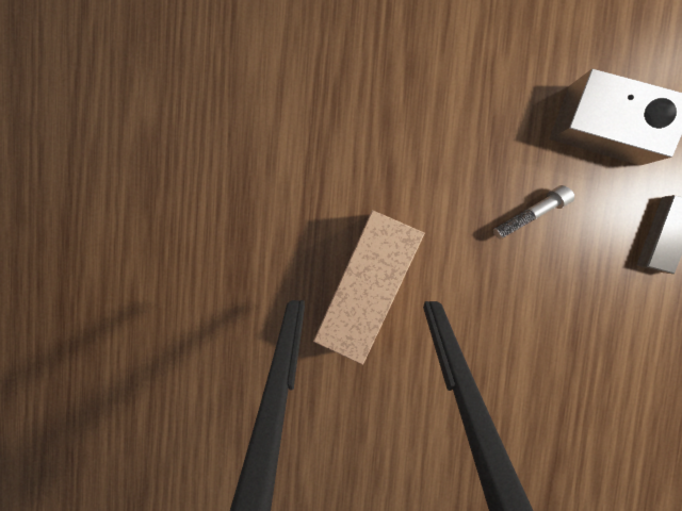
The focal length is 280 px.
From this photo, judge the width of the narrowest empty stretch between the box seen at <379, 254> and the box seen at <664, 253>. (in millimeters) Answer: 170 millimetres
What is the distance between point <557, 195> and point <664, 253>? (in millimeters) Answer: 89 millimetres
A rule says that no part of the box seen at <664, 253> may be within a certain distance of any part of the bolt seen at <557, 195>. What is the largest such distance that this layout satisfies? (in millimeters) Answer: 66 millimetres
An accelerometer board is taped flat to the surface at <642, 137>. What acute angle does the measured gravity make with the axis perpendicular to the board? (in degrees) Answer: 0°
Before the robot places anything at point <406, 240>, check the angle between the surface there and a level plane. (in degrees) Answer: 0°
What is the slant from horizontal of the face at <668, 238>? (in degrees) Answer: 0°
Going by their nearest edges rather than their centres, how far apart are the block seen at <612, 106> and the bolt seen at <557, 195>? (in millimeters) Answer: 34 millimetres
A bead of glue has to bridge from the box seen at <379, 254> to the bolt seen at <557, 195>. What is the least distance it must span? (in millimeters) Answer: 58 millimetres
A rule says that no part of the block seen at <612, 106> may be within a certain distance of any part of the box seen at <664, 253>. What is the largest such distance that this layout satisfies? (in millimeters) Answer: 28 millimetres
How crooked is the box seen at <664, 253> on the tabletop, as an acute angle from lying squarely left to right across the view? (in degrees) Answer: 74°
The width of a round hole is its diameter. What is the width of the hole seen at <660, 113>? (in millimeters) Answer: 21 millimetres
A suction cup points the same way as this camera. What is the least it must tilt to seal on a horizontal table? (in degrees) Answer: 6°
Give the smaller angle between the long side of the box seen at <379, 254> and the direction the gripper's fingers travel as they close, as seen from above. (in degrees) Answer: 66°
